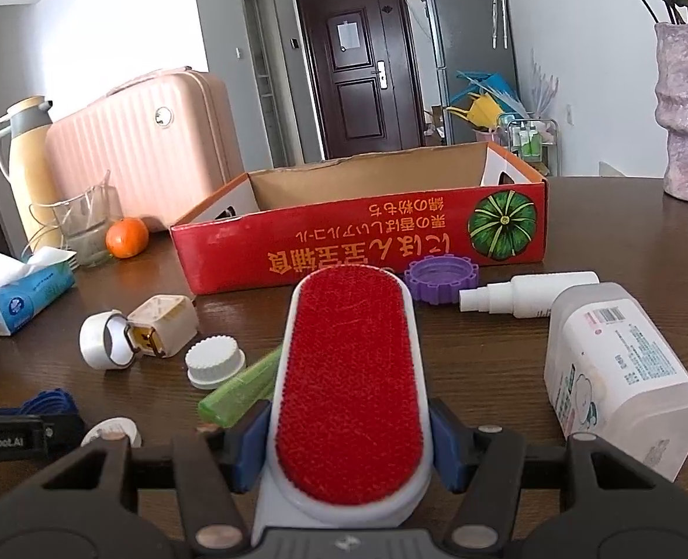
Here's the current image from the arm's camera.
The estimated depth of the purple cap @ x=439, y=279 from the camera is 30 cm.
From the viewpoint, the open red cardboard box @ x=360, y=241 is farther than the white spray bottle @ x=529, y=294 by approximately 9 cm.
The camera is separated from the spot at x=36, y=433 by 17 cm.
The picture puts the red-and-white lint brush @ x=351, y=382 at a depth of 13 cm.
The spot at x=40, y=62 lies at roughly 263 cm from the camera.
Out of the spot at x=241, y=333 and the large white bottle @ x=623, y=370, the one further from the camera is the spot at x=241, y=333.
